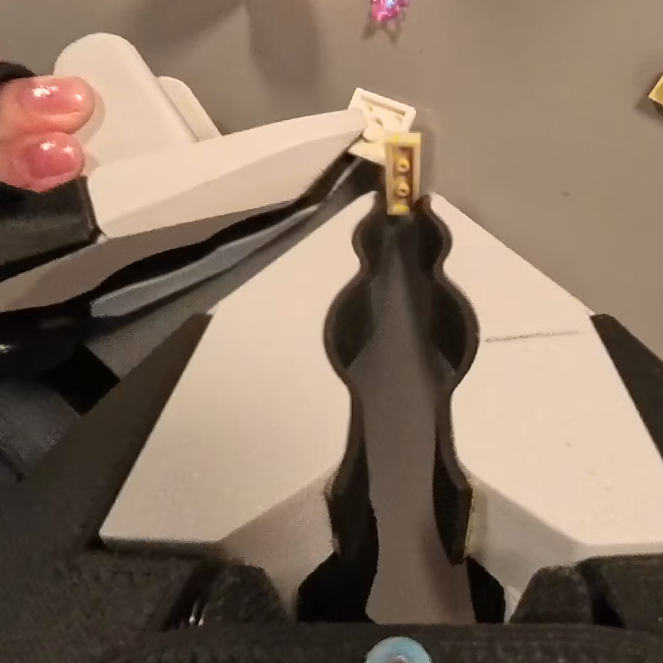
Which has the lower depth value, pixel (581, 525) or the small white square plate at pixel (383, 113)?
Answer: pixel (581, 525)
